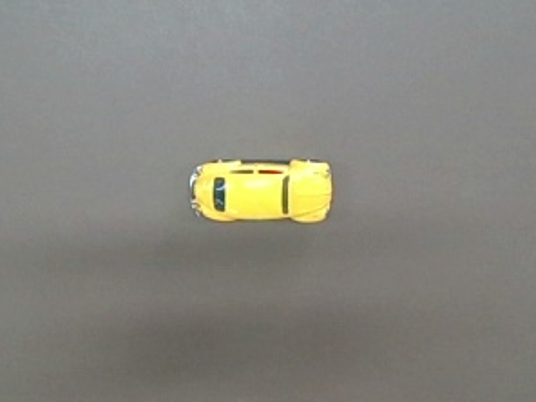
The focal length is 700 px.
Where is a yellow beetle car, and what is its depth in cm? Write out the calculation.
Location: (248, 189)
Edge pixels: (191, 191), (332, 191)
Apparent size = 332 - 191 = 141 px
True size ~ 10.8 cm
Depth = focal length * true size / apparent size = 700 * 10.8 / 141 = 53.6 cm
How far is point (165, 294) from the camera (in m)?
0.572
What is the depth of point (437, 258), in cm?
57.1
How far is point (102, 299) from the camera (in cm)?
57.2
